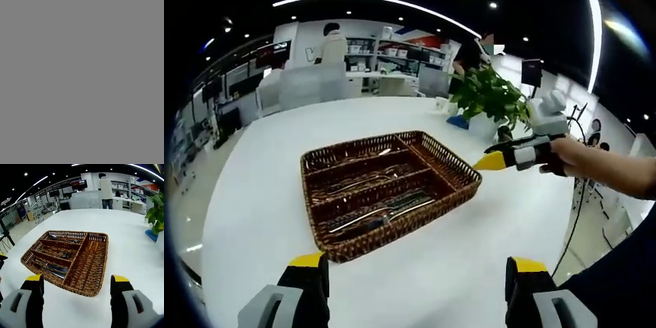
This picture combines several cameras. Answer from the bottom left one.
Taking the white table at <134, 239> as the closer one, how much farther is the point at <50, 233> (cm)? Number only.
8
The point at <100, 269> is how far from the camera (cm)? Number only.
24
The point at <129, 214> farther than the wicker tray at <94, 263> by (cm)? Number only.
38
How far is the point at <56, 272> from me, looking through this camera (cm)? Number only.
24
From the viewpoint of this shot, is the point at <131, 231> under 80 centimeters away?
Yes.
